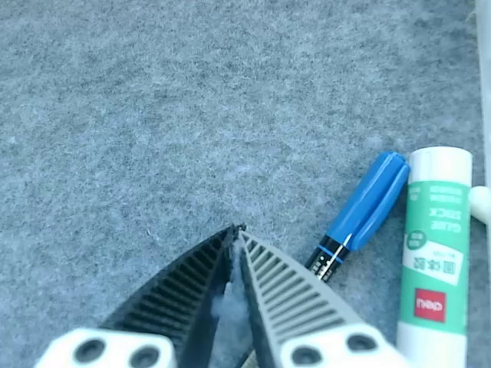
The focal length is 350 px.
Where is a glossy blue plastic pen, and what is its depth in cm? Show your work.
Pixel: (361, 207)
Endpoints: (344, 206), (377, 228)
Size in the image = √((377 − 344)² + (228 − 206)²) = 40 px
Actual size ≈ 1.3 cm
Distance from the camera = focal length × actual size ÷ size in the image = 350 × 1.3 ÷ 40 = 11.4 cm
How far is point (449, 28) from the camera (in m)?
0.155
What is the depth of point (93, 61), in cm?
18.9
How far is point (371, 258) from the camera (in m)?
0.135
